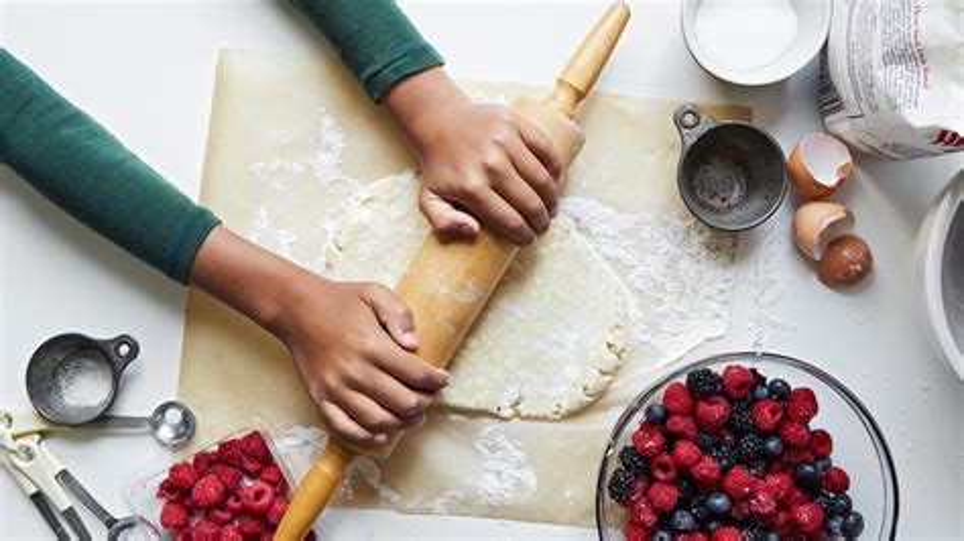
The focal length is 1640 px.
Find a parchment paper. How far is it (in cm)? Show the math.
Location: (297, 230)
Endpoints: (216, 100), (594, 470)
Span in pixels = sqrt((594 - 216)^2 + (470 - 100)^2) = 529 px
True span ≈ 37.3 cm
Depth = focal length * true span / span in pixels = 1640 * 37.3 / 529 = 115.6 cm
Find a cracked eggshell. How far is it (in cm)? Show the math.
Location: (818, 165)
Endpoints: (798, 194), (838, 141)
Span in pixels = sqrt((838 - 798)^2 + (194 - 141)^2) = 66 px
True span ≈ 4.6 cm
Depth = focal length * true span / span in pixels = 1640 * 4.6 / 66 = 114.3 cm
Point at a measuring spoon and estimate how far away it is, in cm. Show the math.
Location: (157, 424)
Endpoints: (78, 428), (196, 424)
Span in pixels = sqrt((196 - 78)^2 + (428 - 424)^2) = 118 px
True span ≈ 8.2 cm
Depth = focal length * true span / span in pixels = 1640 * 8.2 / 118 = 114.0 cm
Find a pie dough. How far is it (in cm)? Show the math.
Location: (521, 316)
Endpoints: (344, 214), (613, 375)
Span in pixels = sqrt((613 - 344)^2 + (375 - 214)^2) = 313 px
True span ≈ 21.8 cm
Depth = focal length * true span / span in pixels = 1640 * 21.8 / 313 = 114.2 cm
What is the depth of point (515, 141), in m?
1.091
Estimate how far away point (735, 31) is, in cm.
114.5
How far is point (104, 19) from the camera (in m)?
1.170
